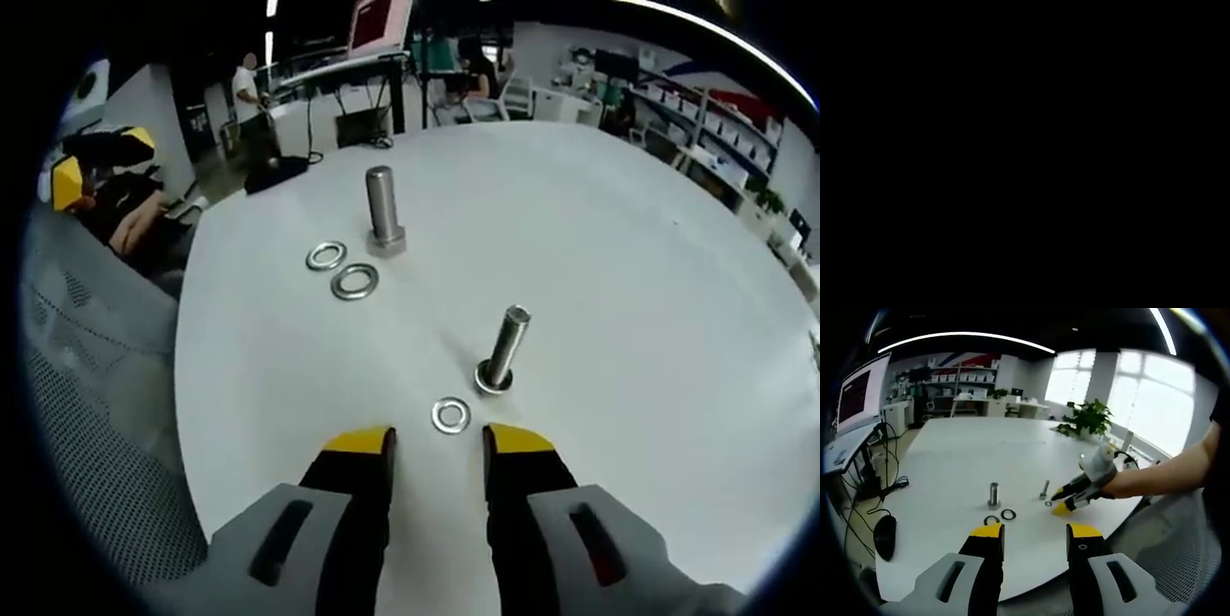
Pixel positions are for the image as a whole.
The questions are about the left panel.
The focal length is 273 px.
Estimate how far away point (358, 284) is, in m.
0.19
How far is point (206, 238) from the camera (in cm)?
26.4
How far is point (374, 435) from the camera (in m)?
0.10
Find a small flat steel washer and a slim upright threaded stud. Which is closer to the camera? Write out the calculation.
Small flat steel washer: pixel (451, 413), depth ≈ 13.0 cm
Slim upright threaded stud: pixel (501, 349), depth ≈ 10.6 cm
Comparison: 10.6 < 13.0
Closer to the camera: slim upright threaded stud
